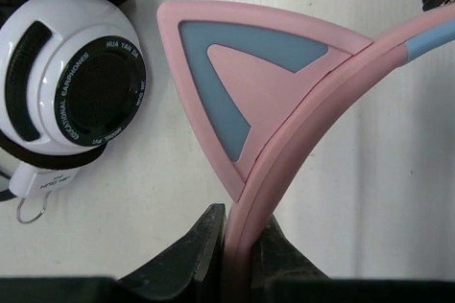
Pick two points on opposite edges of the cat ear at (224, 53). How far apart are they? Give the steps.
True span ≈ 4.2 cm
Endpoints: (165, 3), (292, 111)
Span in pixels = √((292 − 165)² + (111 − 3)²) = 167 px
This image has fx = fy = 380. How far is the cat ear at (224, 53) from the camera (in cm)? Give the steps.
Depth = focal length × true span / span in pixels = 380 × 4.2 / 167 = 9.6 cm
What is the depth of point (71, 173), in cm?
25.9
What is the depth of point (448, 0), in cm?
13.3
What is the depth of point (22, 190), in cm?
23.7
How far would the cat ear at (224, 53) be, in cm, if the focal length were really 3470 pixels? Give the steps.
Depth = focal length × true span / span in pixels = 3470 × 4.2 / 167 = 87.3 cm
